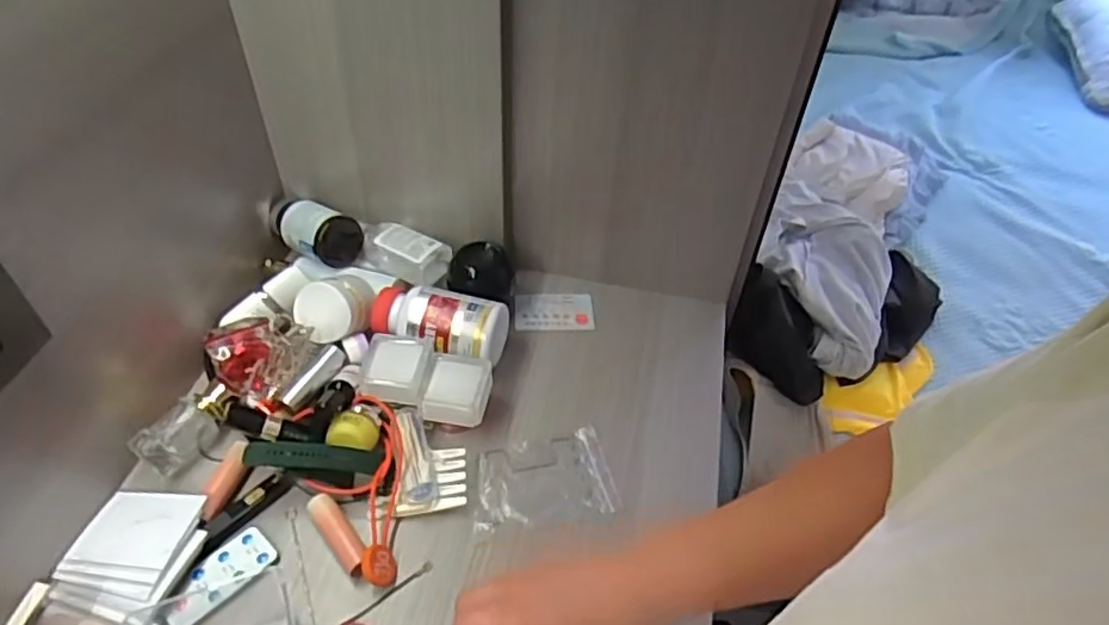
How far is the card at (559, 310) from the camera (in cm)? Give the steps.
Edges: (515, 312), (593, 312)
Real size ≈ 8.4 cm
Apparent size = 593 − 515 = 78 px
Focal length ≈ 700 px
Distance = focal length × real size ÷ apparent size = 700 × 8.4 ÷ 78 = 75.4 cm
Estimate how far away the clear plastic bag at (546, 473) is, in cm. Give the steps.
Edges: (473, 514), (615, 484)
Real size ≈ 12.8 cm
Apparent size = √((615 − 473)² + (514 − 484)²) = 145 px
Distance = focal length × real size ÷ apparent size = 700 × 12.8 ÷ 145 = 61.8 cm
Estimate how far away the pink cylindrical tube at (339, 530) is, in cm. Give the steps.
Edges: (310, 498), (361, 575)
Real size ≈ 7.4 cm
Apparent size = √((361 − 310)² + (575 − 498)²) = 92 px
Distance = focal length × real size ÷ apparent size = 700 × 7.4 ÷ 92 = 56.3 cm
